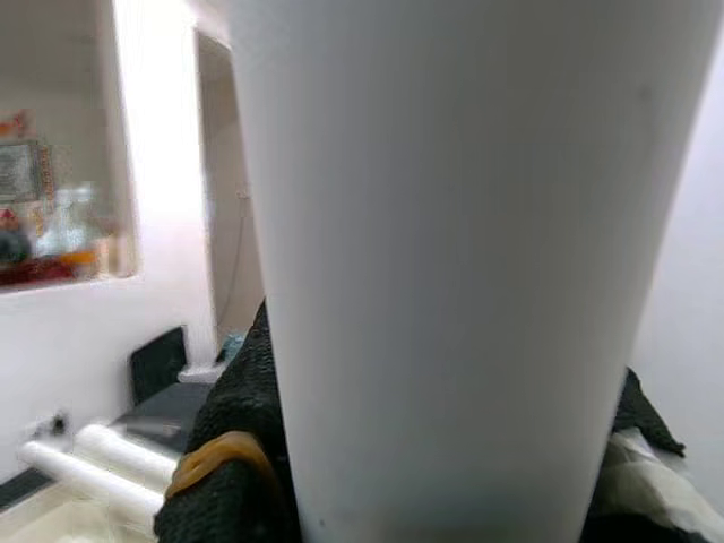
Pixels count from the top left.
How far is pixel (34,483) from me, looking through this camera? Report lengths in cm. Leave out the unit.
Answer: 55.9
Given pixel (519,485) and pixel (104,489), return the one closer to the camera.
Answer: pixel (519,485)
How far back from the lens is pixel (216,462)? Report lengths in cm. Leave out the unit.
Answer: 6.4
i need the depth for pixel (334,421)
Report lengths in cm. Leave out the unit.
Answer: 6.0
Check: pixel (479,500) nearer than 3.8 centimetres to camera? Yes or no?
Answer: No
So how far is pixel (216,462) from pixel (34,483)? Report lengths in cm. Leave out the unit.
Answer: 66.8
Depth estimate for pixel (441,264), please. Report lengths in cm. Leave out the unit.
Answer: 5.0
